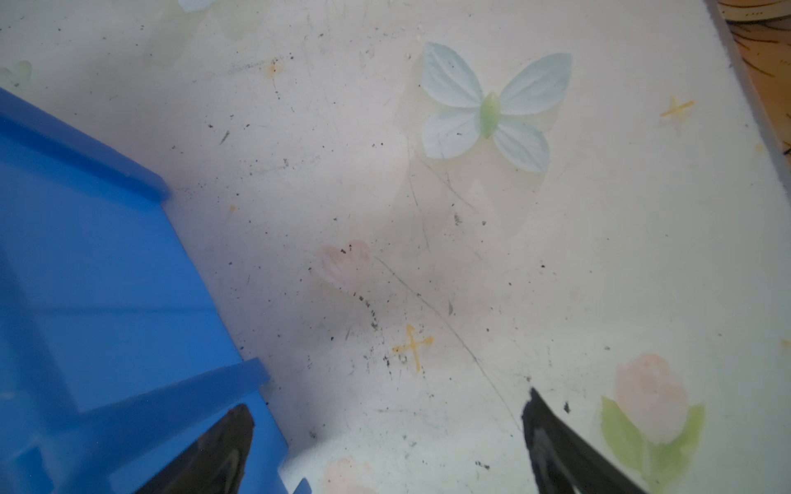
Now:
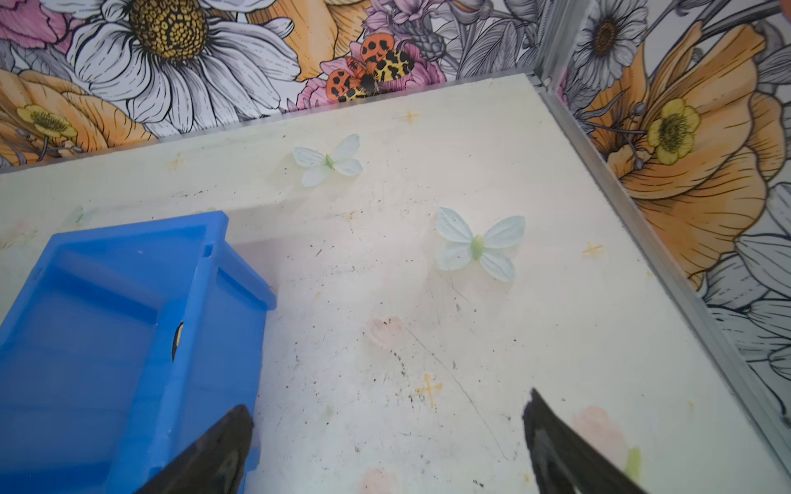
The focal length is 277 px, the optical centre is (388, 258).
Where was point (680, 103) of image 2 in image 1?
out of view
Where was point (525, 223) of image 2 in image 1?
[572, 68]
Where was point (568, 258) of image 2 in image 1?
[636, 128]
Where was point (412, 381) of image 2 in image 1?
[388, 336]
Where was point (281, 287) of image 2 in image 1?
[170, 201]
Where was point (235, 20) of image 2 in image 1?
out of view
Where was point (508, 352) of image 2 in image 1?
[532, 284]
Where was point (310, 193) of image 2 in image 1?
[195, 25]
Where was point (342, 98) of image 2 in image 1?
out of view
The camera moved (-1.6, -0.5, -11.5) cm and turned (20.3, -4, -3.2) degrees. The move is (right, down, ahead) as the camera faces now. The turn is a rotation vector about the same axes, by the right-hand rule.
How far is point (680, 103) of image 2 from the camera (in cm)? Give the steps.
In image 1: out of view, so can't triangulate
Depth by eye ≈ 30.8 cm
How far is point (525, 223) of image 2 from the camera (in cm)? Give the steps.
In image 1: (572, 68)
Lens distortion: small, but non-square pixels can throw off triangulation
Depth by eye ≈ 33.0 cm
